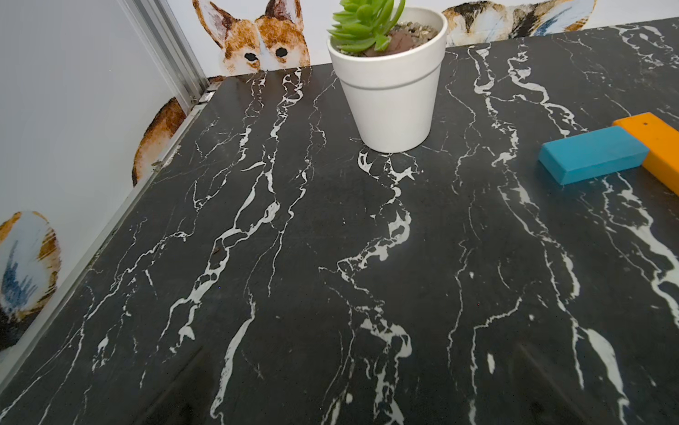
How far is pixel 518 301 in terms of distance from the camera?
6.68 inches

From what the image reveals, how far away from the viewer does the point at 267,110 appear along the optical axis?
0.360m

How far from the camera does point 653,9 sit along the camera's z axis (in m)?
0.323

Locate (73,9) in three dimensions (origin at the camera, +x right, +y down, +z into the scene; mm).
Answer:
(-281, -202, 335)

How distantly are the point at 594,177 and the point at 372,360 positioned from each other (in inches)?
8.66

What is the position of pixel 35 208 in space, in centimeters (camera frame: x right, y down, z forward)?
(-28.0, -0.5, 31.0)

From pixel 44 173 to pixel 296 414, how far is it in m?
0.327

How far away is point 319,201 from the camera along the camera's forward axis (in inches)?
9.91

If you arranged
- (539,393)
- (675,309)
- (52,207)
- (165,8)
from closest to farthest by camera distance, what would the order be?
(539,393), (675,309), (52,207), (165,8)

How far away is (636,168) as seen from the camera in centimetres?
20.1

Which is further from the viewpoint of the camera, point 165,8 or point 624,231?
point 165,8

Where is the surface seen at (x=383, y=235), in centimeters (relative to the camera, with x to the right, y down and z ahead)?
(3.2, 1.4, 21.8)

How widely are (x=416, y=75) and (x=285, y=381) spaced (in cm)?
19.5

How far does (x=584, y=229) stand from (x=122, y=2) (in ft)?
1.726

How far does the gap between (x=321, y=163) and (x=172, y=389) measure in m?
0.215

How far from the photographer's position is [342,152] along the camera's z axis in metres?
0.283

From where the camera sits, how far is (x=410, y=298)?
18.7cm

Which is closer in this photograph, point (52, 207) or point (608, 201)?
point (608, 201)

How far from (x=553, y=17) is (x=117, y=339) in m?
0.527

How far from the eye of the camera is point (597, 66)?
10.98 inches

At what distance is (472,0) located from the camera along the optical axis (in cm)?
34.9

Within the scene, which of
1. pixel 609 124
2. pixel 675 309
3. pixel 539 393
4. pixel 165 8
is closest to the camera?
pixel 539 393

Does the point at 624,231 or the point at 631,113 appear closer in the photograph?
the point at 624,231
